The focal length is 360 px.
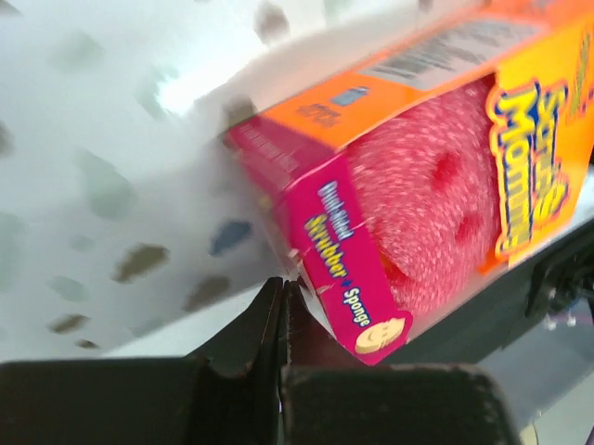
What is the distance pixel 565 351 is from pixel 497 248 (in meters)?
0.515

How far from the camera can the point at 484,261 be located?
0.152 m

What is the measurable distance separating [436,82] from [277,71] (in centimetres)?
4.8

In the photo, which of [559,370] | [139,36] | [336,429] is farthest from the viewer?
[559,370]

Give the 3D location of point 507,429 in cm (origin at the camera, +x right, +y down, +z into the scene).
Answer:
(1.7, 1.7, 3.0)

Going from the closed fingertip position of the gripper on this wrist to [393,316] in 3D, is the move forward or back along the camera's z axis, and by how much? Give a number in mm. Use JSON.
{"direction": "back", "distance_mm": 18}

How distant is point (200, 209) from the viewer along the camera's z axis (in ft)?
0.409

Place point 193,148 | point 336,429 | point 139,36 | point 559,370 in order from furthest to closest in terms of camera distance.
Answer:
point 559,370 > point 193,148 > point 139,36 > point 336,429

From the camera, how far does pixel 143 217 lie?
11.6 cm

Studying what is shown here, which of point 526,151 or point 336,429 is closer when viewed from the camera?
point 336,429

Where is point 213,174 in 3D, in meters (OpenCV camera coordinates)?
(-0.030, -0.017, 0.120)

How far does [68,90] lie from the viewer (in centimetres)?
9.0

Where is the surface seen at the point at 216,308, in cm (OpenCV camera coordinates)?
(-3.6, 3.5, 15.1)

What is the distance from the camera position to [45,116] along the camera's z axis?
90 mm

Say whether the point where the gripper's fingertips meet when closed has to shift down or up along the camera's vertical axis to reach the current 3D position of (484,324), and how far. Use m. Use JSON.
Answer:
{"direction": "down", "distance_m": 0.061}

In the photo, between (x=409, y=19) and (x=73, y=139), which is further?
(x=409, y=19)

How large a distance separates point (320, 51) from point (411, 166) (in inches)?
1.88

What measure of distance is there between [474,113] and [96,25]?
10.6cm

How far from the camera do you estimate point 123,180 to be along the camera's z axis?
0.107 meters

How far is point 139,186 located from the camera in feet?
0.363

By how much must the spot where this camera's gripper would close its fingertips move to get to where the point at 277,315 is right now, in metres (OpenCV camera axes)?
(0.001, 0.001, -0.047)

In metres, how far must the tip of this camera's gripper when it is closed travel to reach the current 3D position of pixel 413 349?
0.158

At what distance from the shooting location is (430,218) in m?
0.124

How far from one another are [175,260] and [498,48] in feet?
0.411

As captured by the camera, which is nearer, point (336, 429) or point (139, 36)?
point (336, 429)

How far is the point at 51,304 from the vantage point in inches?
4.53
